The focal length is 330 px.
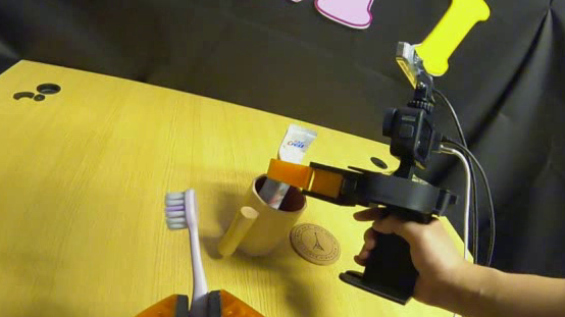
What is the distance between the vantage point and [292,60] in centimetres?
71.8

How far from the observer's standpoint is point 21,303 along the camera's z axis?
222 mm

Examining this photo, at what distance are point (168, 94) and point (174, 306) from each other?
67.9cm

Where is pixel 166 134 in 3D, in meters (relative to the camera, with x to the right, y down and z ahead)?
(-0.215, -0.052, 0.580)

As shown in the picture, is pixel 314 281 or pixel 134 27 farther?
pixel 134 27

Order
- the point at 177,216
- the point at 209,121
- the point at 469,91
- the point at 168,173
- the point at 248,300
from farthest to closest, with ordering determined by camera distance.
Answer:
the point at 469,91
the point at 209,121
the point at 168,173
the point at 248,300
the point at 177,216

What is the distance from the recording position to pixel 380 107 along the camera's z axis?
86.3 centimetres

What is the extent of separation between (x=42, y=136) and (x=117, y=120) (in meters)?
0.153

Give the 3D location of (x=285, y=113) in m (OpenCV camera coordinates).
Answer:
(0.009, -0.130, 0.835)

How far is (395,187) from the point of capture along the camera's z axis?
26.8 centimetres

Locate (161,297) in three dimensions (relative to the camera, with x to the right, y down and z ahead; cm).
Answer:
(-12.7, 18.0, 31.9)

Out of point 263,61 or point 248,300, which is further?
point 263,61

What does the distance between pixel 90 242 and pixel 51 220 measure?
6.2cm

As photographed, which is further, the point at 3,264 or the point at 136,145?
the point at 136,145

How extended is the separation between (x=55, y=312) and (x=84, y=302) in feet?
0.116

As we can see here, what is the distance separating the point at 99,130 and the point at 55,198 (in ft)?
0.628

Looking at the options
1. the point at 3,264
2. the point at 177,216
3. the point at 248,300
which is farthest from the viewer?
the point at 248,300

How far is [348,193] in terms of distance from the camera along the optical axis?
315 mm

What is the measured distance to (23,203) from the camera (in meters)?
0.317

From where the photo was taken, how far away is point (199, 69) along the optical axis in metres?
0.690

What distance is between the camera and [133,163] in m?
0.478

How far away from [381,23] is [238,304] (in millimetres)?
738

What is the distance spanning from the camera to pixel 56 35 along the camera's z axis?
1.740 feet
